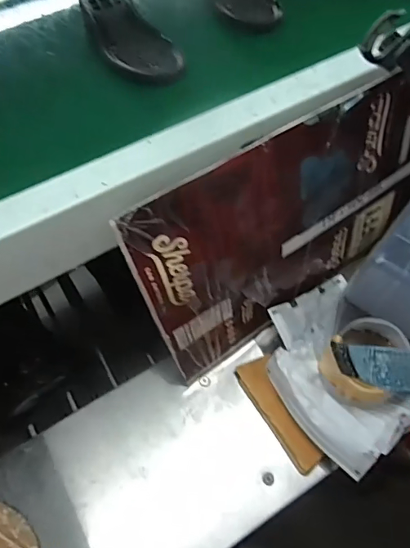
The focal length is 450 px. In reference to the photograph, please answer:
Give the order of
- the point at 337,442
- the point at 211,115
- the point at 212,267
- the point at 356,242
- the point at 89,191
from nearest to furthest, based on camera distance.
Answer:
the point at 89,191
the point at 211,115
the point at 212,267
the point at 337,442
the point at 356,242

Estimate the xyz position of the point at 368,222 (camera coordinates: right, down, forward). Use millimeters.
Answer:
(233, -73, 647)

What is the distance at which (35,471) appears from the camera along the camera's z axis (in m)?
0.594

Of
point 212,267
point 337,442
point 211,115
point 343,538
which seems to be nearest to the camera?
point 211,115

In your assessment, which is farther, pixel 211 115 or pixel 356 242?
pixel 356 242

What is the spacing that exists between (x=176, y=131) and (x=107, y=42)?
0.571 ft

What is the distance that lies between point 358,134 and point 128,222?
0.276 m

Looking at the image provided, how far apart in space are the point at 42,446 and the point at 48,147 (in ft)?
1.270

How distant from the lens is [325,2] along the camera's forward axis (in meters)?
0.572

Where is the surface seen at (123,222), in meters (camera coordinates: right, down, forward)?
(-0.071, -0.045, 0.395)

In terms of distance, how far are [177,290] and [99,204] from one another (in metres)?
0.137

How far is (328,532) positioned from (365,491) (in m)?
0.138

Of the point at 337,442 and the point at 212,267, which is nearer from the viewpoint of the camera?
the point at 212,267

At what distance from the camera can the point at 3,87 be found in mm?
485

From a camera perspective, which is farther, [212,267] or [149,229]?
[212,267]

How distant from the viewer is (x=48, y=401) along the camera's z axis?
2.115ft

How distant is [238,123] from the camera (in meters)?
0.431

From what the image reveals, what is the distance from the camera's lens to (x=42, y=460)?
0.601 meters

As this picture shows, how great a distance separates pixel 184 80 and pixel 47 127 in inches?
6.40

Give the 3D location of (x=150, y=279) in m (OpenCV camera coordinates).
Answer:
(-0.055, 0.005, 0.459)

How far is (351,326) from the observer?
591 millimetres

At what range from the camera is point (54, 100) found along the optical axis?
49.8 cm

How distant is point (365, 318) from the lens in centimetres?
57.5
